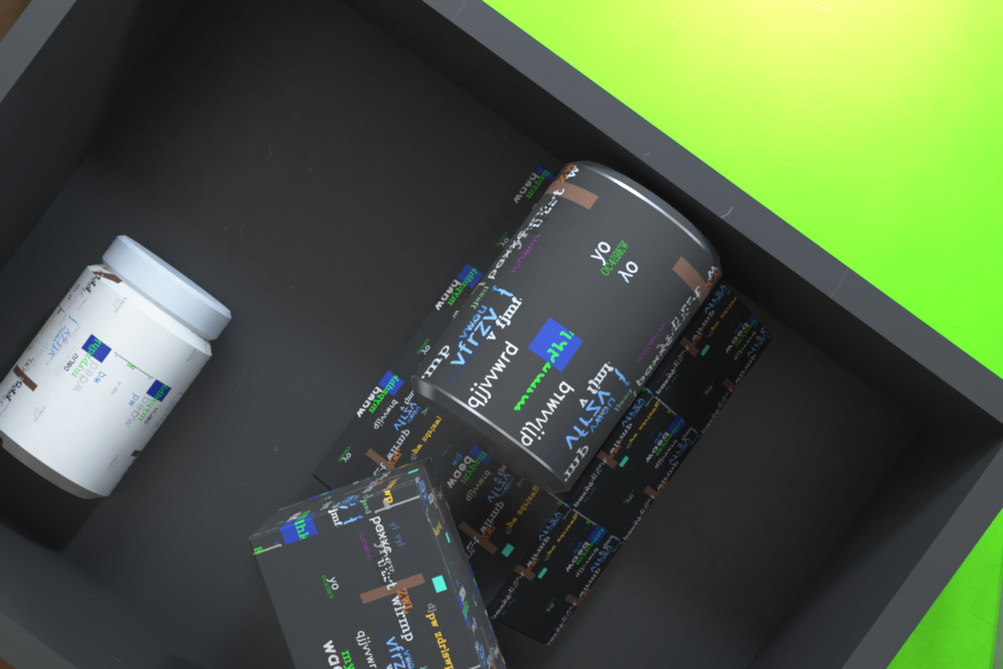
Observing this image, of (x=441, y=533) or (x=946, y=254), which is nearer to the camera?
(x=441, y=533)

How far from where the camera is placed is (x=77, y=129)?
0.900 meters

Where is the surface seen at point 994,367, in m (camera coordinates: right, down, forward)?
(0.222, 0.015, 0.946)

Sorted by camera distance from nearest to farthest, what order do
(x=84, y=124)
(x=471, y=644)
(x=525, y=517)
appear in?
(x=471, y=644)
(x=525, y=517)
(x=84, y=124)

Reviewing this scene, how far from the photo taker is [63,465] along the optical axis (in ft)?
2.880

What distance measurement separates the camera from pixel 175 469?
94.0cm

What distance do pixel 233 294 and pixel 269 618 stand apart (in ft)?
0.477

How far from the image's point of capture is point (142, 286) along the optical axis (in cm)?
88.0

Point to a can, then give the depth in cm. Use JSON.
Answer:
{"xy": [568, 324], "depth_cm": 77.0}

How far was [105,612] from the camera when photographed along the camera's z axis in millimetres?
889

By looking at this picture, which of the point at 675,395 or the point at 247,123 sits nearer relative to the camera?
the point at 675,395

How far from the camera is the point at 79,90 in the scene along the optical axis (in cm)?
86.2

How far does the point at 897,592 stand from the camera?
2.534 ft

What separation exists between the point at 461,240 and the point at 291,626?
24.6 cm

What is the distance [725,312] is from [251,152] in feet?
0.775

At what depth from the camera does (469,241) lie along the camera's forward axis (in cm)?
94.3

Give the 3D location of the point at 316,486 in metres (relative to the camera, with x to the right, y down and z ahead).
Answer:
(-0.083, 0.068, 0.940)

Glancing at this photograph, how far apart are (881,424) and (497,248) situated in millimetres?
197
